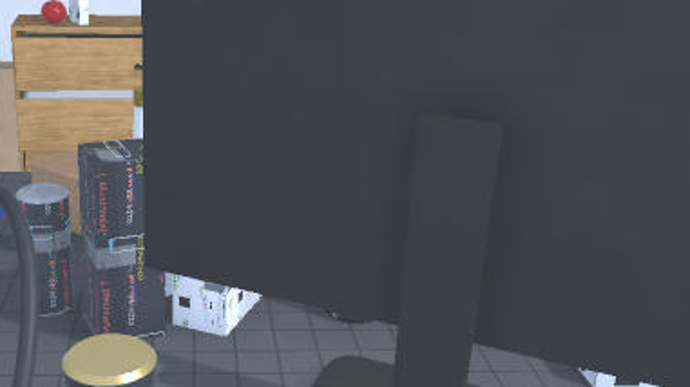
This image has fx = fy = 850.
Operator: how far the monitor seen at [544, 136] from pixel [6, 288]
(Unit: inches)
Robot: 24.2
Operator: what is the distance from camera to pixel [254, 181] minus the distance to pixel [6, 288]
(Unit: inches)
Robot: -8.3
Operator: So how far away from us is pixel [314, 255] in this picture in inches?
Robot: 28.1
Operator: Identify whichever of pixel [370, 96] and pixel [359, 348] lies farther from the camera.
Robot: pixel [359, 348]
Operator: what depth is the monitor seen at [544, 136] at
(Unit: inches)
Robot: 24.6
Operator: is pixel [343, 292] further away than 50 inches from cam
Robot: no
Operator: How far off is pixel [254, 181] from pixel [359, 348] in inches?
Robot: 9.6
